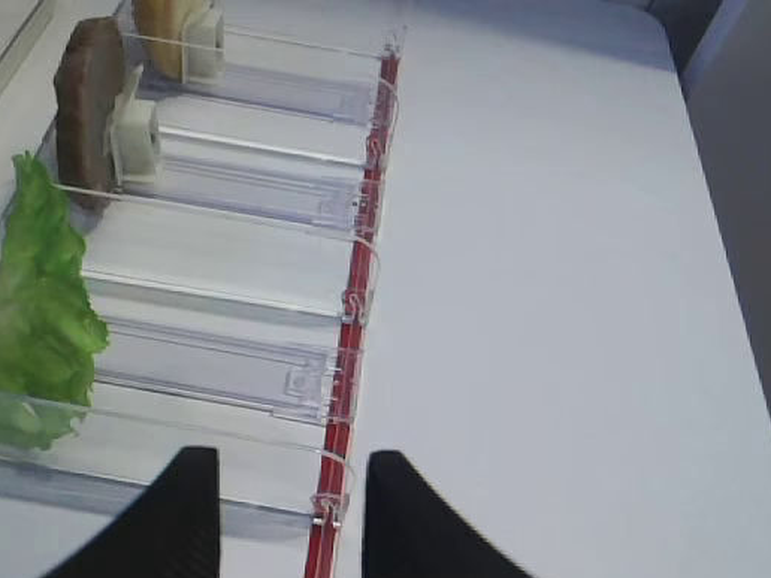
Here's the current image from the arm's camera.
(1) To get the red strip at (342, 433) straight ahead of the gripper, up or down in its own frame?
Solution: down
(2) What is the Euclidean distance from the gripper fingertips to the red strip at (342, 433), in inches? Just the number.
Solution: 7.9
